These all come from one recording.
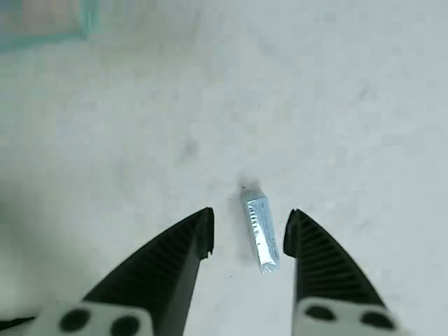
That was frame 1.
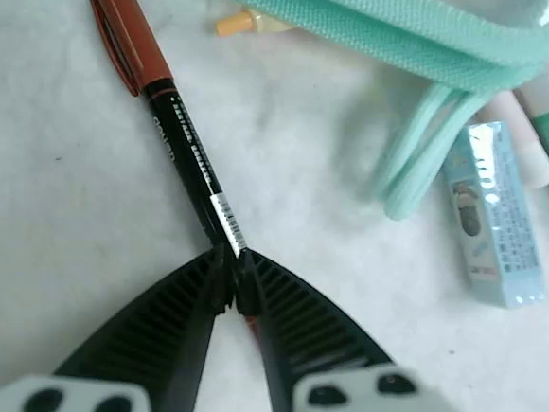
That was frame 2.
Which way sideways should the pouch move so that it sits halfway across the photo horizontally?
Left
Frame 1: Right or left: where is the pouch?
Left
